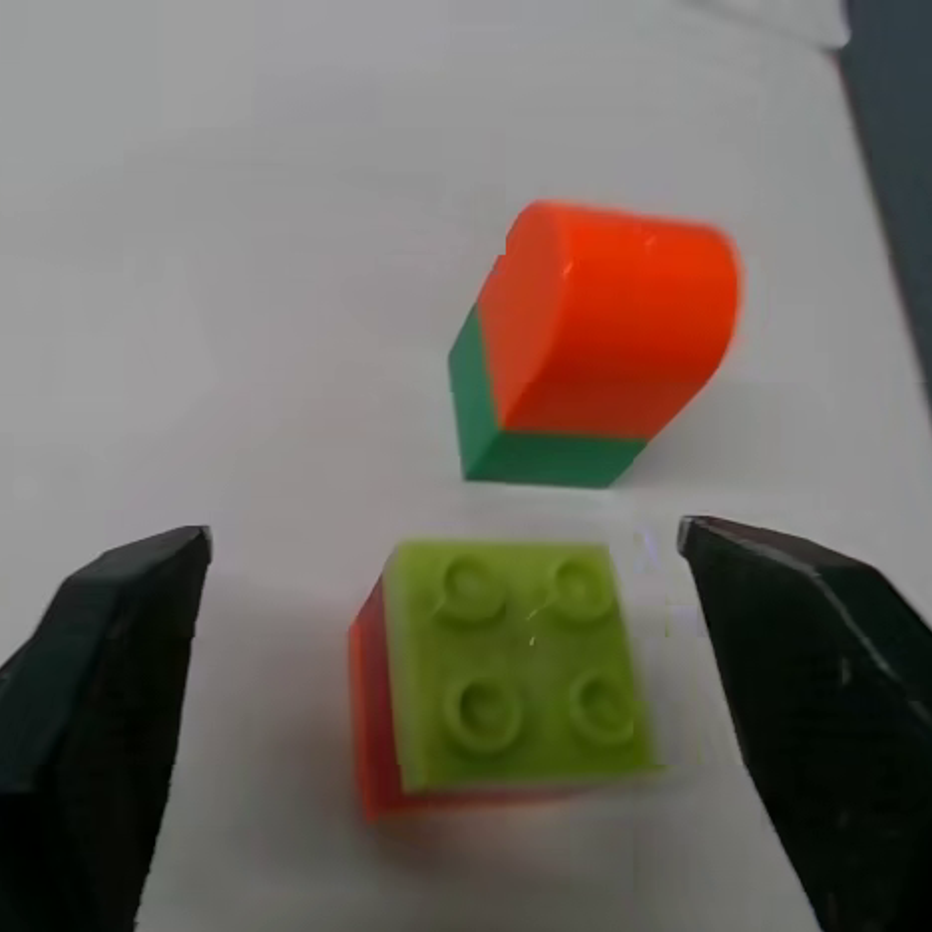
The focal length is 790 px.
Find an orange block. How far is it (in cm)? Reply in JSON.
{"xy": [606, 309], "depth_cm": 12.7}
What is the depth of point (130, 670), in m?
0.071
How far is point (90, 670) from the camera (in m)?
0.065
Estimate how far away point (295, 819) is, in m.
0.123
